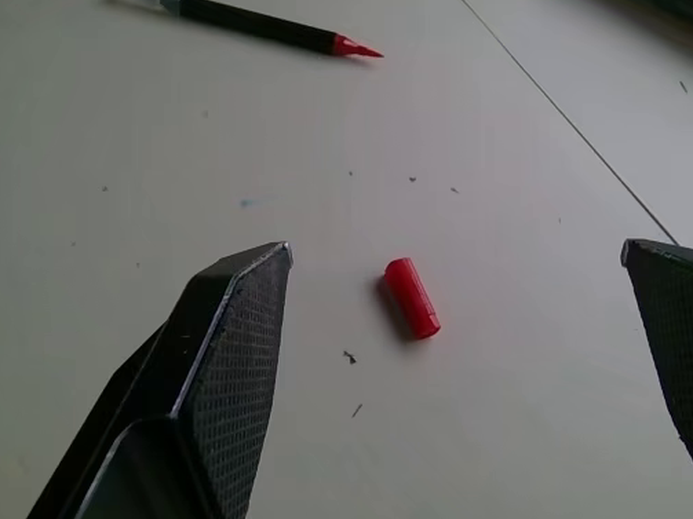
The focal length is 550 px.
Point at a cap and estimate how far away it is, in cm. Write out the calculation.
Location: (412, 296)
Edges: (393, 261), (430, 336)
Size in the image = √((430 - 393)² + (336 - 261)²) = 84 px
Actual size ≈ 3.2 cm
Depth = focal length · actual size / size in the image = 550 · 3.2 / 84 = 21.0 cm
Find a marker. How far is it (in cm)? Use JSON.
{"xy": [254, 22], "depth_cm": 28.5}
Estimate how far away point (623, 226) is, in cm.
27.2
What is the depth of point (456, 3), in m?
0.36
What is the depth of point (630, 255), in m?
0.10
